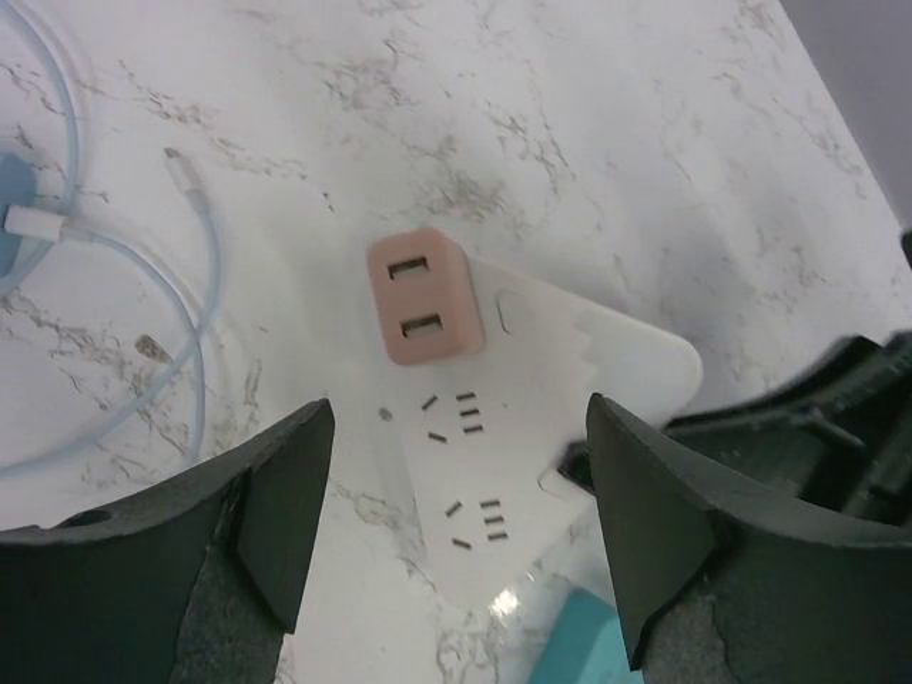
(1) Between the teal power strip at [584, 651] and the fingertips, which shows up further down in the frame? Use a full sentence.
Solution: In the frame, the teal power strip at [584, 651] appears further down.
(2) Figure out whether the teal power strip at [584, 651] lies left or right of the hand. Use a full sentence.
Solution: To reach the teal power strip at [584, 651], the hand has to go right.
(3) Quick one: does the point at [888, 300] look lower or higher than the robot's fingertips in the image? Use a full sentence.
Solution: In the image, the point at [888, 300] appears higher than the robot's fingertips.
